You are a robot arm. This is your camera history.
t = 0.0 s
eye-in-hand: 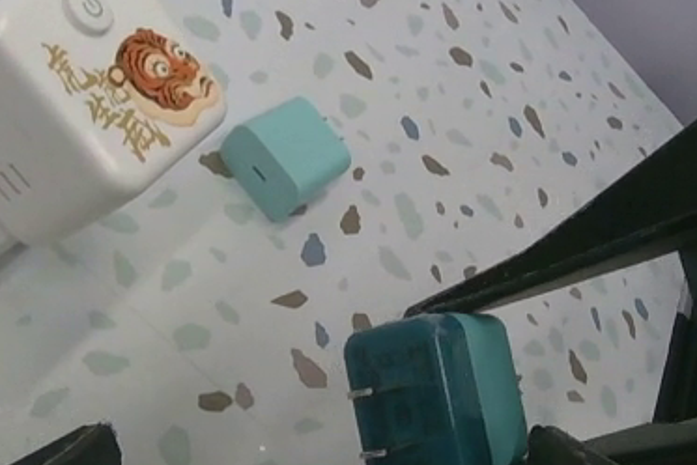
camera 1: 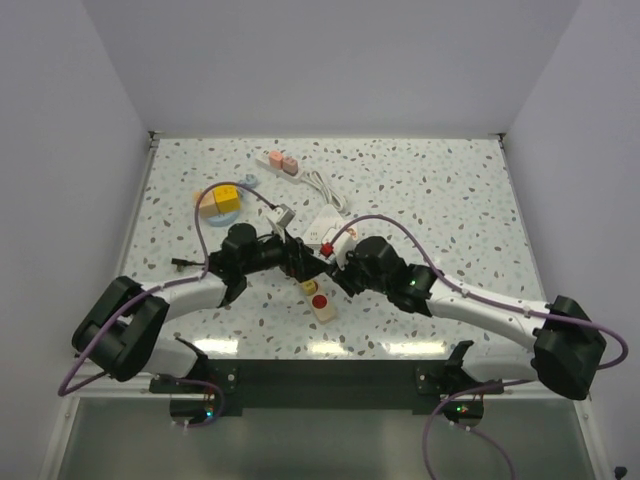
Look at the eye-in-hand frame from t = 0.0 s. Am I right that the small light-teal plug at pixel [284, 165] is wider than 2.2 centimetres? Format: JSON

{"value": true}

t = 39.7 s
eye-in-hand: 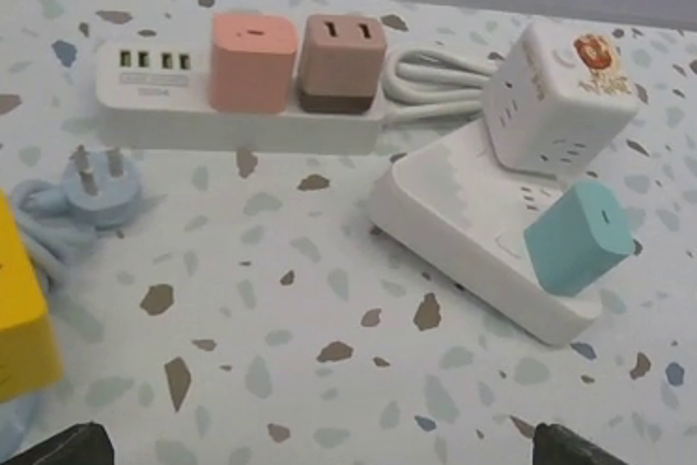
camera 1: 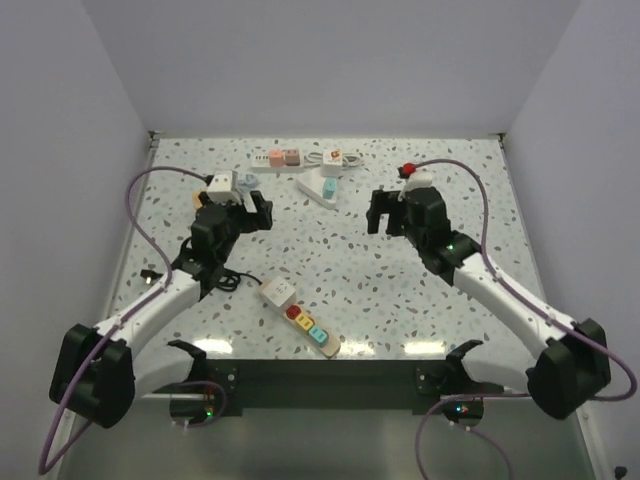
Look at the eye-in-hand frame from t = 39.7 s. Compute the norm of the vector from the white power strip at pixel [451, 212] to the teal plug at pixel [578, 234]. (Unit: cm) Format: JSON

{"value_cm": 6.4}

